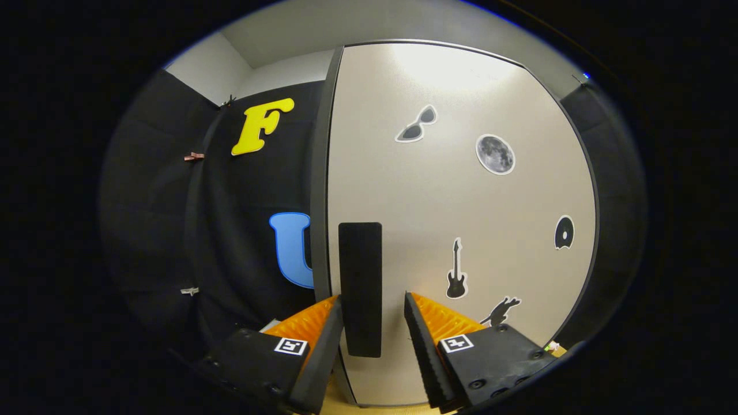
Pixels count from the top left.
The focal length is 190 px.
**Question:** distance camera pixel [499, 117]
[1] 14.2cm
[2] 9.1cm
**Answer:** 1

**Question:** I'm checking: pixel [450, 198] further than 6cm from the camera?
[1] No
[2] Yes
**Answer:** 2

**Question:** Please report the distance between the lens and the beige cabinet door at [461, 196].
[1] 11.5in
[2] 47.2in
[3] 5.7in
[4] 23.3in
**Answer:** 3

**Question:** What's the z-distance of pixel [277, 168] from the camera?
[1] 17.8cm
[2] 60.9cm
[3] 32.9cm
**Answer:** 2

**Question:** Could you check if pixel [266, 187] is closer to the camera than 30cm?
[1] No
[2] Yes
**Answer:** 1

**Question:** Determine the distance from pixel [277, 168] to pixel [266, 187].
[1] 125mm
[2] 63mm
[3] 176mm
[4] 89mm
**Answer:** 4

